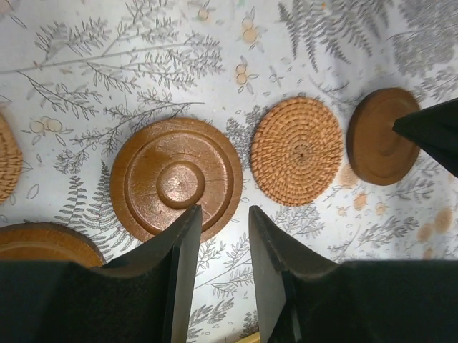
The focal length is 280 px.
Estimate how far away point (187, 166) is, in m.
0.229
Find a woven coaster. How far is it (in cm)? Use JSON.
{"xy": [10, 153], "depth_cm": 18.4}
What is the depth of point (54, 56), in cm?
18.7
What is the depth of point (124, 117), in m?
0.211
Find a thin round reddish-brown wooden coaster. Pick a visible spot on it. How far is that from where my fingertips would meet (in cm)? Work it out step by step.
Where the fingertips would meet: at (223, 210), depth ≈ 14.9 cm
Thin round reddish-brown wooden coaster: at (382, 156), depth ≈ 31.1 cm
Forward = object depth − fingertip depth = 31.1 − 14.9 = 16.2 cm
Right of the fingertips ≈ 17.4 cm
Down from the fingertips ≈ -4.0 cm
Distance = √(forward² + right² + down²) = √(16.2² + 17.4² + (-4.0)²) = 24.1 cm
